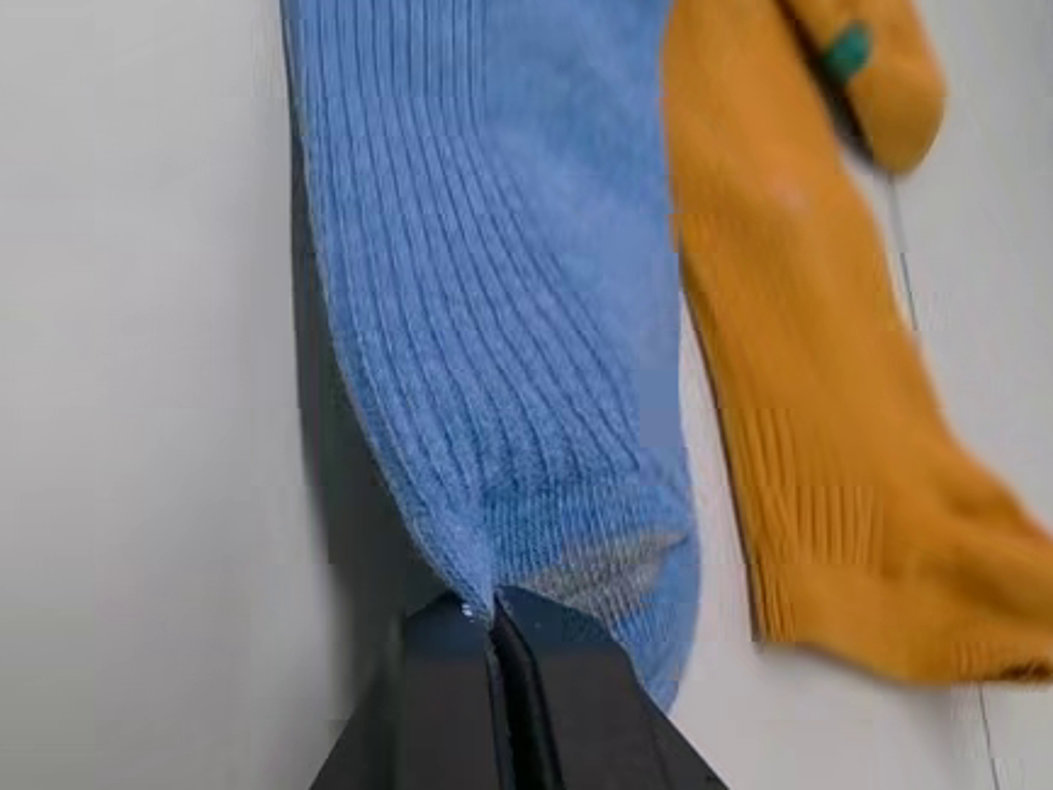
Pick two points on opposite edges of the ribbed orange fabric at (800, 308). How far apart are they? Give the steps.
Physical size ≈ 14.3 cm
Opposite edges: (671, 18), (967, 680)
Apparent size = √((967 − 671)² + (680 − 18)²) = 725 px
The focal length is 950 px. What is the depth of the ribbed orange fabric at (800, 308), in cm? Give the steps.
Distance from the camera = focal length × physical size / apparent size = 950 × 14.3 / 725 = 18.7 cm
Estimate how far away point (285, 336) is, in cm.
12.0
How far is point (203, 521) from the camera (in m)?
0.109
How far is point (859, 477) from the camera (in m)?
0.188
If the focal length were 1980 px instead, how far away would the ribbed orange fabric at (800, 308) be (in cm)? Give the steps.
Distance from the camera = focal length × physical size / apparent size = 1980 × 14.3 / 725 = 39.1 cm
